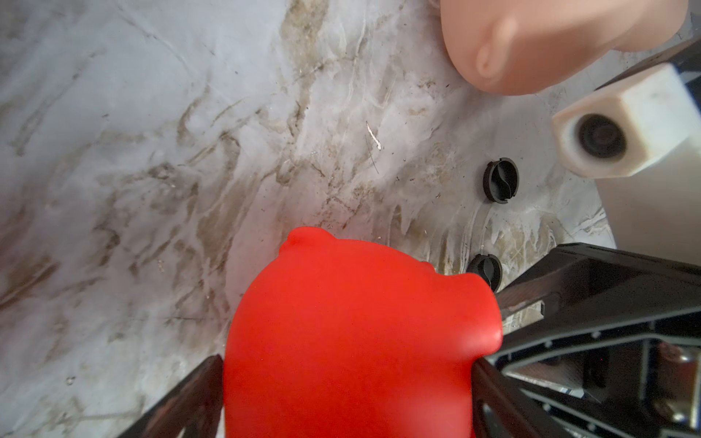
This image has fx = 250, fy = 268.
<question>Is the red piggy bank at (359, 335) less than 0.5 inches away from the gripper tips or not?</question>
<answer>nope</answer>
